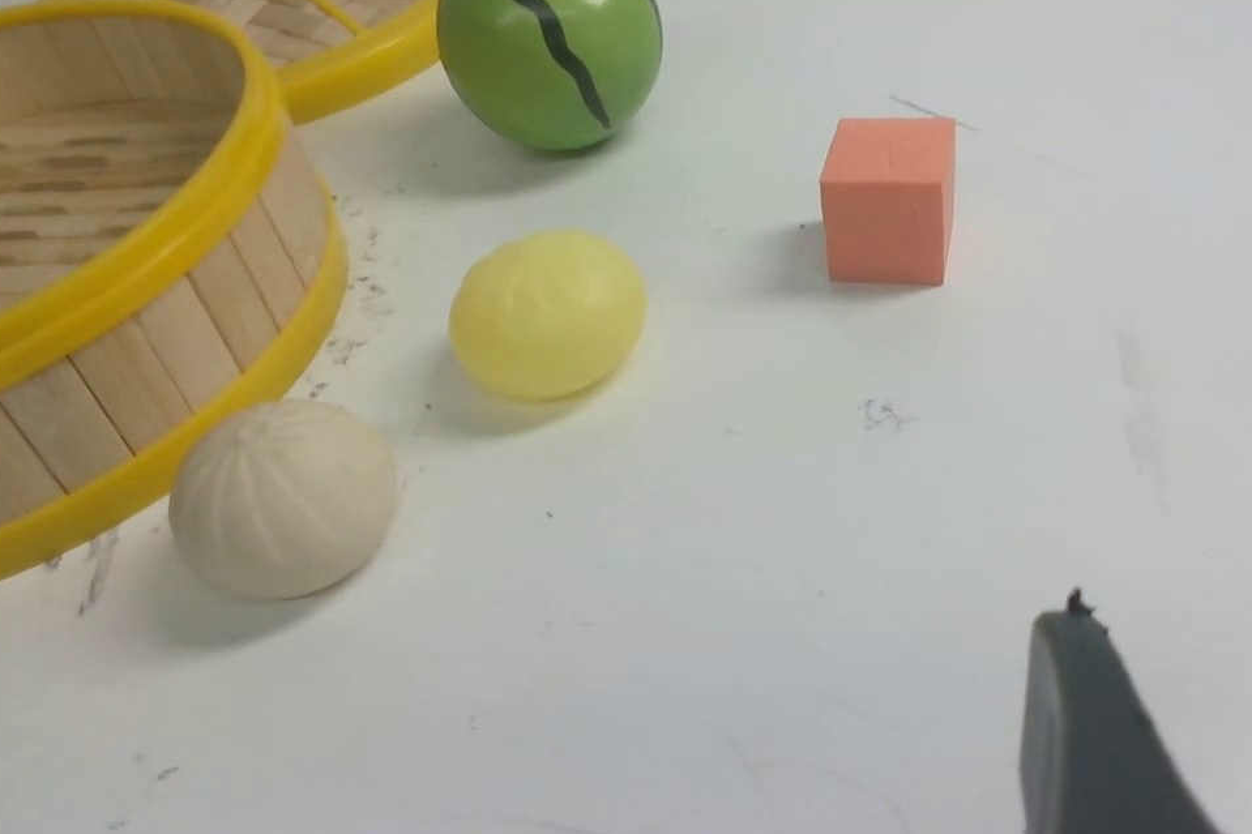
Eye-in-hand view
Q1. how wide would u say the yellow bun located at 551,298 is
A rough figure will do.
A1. about 5 centimetres

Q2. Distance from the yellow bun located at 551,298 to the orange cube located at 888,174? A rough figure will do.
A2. about 10 centimetres

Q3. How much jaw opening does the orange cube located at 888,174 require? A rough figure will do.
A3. about 4 centimetres

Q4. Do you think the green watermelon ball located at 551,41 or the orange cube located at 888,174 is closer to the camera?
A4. the orange cube

